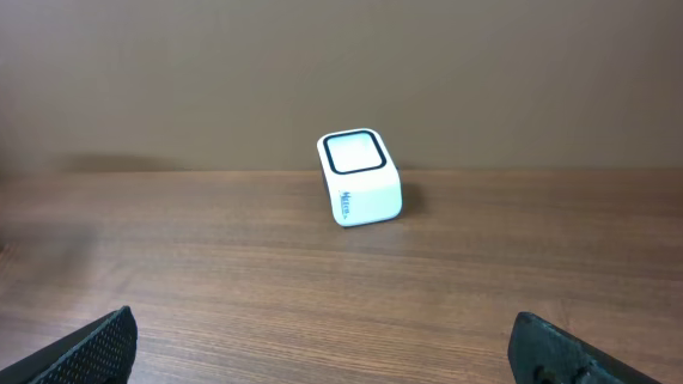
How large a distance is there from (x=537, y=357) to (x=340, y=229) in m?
0.407

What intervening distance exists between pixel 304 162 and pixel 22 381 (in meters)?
0.620

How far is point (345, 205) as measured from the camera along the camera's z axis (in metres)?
0.477

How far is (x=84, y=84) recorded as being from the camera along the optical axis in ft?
2.290

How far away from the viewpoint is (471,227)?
1.523 ft

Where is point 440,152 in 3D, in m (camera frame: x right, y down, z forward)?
(0.154, -0.061, 0.610)

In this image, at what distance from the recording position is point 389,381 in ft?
0.955

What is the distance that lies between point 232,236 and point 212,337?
0.174 meters

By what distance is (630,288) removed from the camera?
352 mm

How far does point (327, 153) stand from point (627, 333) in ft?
1.157

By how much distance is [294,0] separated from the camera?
54.8cm

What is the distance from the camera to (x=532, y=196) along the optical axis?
0.514m

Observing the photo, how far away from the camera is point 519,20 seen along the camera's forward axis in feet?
1.647

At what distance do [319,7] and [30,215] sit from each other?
58.1cm

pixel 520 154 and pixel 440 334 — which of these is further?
pixel 520 154

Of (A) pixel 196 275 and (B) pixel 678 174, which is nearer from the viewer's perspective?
(A) pixel 196 275

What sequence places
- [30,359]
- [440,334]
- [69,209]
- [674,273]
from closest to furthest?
[30,359], [440,334], [674,273], [69,209]

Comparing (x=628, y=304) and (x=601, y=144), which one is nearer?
(x=628, y=304)

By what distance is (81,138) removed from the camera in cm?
76.1

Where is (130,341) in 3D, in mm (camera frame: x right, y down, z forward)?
(-51, 36, 91)

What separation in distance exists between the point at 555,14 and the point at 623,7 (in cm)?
7.2

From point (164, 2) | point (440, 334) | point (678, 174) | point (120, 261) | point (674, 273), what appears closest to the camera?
point (440, 334)

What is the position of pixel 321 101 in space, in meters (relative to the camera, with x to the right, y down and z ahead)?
(-0.033, -0.144, 0.613)
